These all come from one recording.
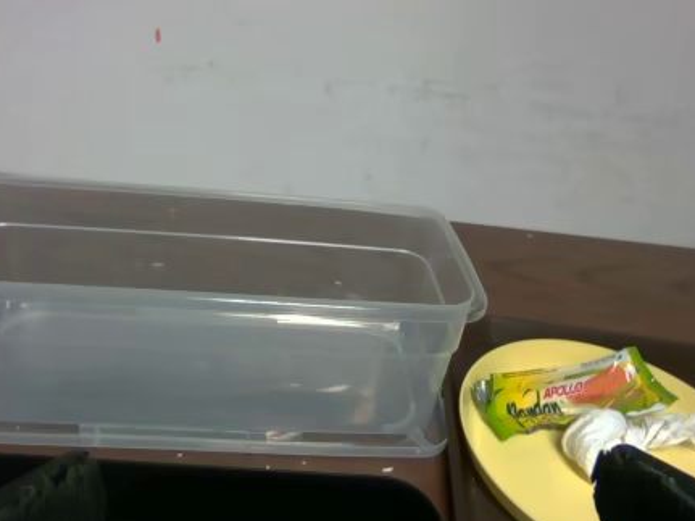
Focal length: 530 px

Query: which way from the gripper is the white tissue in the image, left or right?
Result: right
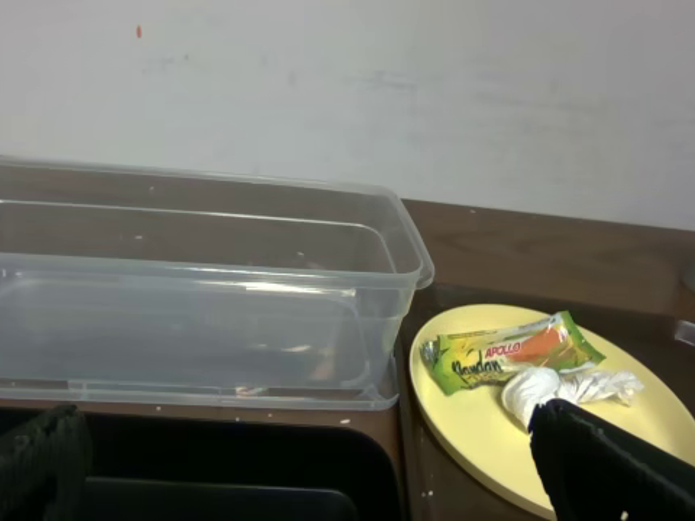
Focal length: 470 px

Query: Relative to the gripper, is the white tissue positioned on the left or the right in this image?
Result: right
